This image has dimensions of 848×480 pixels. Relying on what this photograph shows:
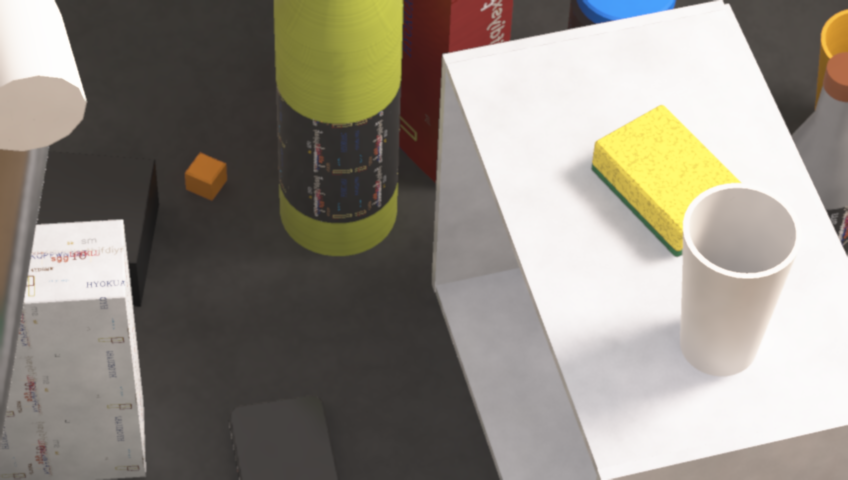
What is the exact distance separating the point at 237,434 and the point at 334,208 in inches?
7.18

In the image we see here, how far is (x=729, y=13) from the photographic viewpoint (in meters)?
1.725

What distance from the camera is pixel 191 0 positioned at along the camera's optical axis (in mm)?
2064

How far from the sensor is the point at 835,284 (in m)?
1.593

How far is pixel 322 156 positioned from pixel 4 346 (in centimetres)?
48.9

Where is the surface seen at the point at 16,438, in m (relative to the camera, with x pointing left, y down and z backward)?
(0.275, 0.134, -1.741)

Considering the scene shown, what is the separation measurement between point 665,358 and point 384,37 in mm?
326

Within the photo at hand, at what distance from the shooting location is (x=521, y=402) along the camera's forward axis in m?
1.832

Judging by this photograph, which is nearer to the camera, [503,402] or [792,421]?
[792,421]

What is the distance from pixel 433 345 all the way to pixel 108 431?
258 millimetres

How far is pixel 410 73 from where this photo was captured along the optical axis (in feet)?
6.218

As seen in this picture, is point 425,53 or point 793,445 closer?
point 793,445

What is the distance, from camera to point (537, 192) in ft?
5.348

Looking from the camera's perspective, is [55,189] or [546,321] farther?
[55,189]

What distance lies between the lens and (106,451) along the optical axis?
1.765 meters

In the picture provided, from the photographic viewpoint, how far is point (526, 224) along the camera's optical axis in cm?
161.4

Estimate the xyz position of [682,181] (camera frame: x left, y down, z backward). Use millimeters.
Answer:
(-161, -36, -1602)
